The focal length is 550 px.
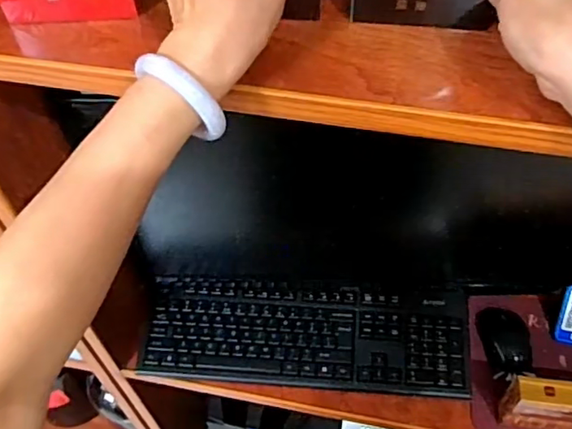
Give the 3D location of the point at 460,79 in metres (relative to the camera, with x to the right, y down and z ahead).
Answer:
(0.108, -0.084, 0.339)

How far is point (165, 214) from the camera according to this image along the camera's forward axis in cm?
80.3

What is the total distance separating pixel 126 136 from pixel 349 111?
0.437 ft

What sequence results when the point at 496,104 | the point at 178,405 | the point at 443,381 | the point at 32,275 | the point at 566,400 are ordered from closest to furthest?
the point at 32,275 → the point at 496,104 → the point at 566,400 → the point at 443,381 → the point at 178,405

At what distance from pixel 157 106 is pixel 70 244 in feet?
0.28

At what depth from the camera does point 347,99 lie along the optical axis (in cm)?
34.1

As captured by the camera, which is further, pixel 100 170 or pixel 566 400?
pixel 566 400

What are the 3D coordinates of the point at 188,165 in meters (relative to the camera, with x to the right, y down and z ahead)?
(-0.140, -0.071, 0.809)

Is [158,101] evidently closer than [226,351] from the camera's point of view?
Yes

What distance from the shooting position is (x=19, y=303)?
0.28 metres

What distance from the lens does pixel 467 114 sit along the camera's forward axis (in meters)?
0.33

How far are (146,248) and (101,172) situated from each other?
52.1 centimetres

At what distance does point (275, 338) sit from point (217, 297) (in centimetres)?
10.0

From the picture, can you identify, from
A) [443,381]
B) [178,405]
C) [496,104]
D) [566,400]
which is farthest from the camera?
[178,405]

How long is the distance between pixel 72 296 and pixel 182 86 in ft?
0.41

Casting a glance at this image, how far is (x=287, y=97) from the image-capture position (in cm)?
34.1

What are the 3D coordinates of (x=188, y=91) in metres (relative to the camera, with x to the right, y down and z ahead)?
(-0.053, -0.067, 0.304)

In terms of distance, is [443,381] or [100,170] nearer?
[100,170]

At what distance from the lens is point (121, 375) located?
0.78 m

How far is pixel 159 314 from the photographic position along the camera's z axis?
76.7 cm

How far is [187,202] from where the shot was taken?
2.640 ft

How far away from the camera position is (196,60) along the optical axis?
12.04 inches

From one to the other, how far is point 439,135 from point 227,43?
13.6 centimetres
